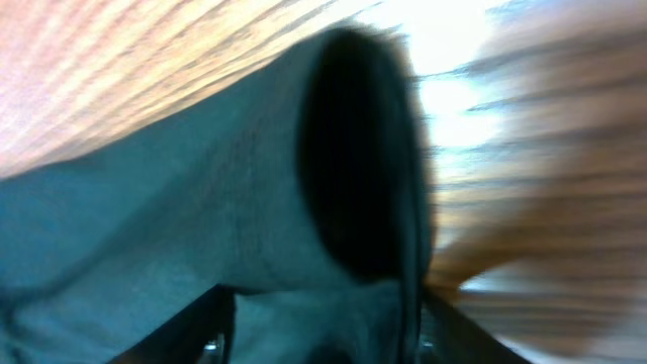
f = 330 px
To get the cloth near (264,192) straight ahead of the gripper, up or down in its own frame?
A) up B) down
A

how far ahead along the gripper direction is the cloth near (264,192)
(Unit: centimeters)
2.1cm

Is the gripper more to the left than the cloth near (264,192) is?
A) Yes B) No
B

